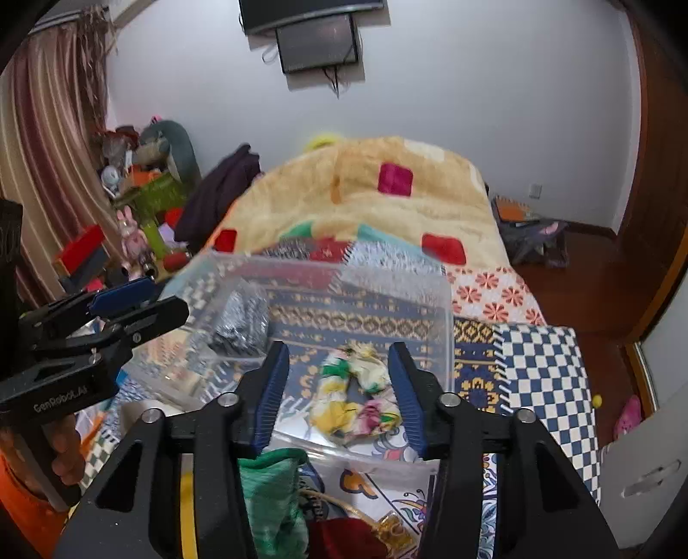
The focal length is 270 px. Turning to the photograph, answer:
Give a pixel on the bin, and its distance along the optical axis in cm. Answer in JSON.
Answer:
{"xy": [447, 344], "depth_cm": 16.6}

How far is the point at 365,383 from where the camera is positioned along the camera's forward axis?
0.202 m

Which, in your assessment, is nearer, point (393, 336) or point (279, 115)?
point (393, 336)

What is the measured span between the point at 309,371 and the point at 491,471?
0.623 feet

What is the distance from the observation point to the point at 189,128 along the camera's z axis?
1.333 meters

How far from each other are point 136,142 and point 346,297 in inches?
80.28

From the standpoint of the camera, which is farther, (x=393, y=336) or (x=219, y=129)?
(x=219, y=129)

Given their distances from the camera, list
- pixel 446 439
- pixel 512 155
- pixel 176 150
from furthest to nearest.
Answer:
pixel 176 150
pixel 512 155
pixel 446 439

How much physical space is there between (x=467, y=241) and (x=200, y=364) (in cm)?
51.2

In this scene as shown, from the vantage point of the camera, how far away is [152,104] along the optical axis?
1.193 m

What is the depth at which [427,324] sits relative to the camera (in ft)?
0.883

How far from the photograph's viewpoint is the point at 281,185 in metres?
0.694

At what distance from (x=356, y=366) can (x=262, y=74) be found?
156.1 centimetres

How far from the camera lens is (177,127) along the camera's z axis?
1.264 metres

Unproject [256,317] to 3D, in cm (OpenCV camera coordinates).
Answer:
(-7.9, 3.2, 25.8)

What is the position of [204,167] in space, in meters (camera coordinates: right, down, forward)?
(-0.899, -0.808, 1.532)

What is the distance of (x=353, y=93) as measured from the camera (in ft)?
3.665

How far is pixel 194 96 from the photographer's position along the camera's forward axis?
3.854 ft
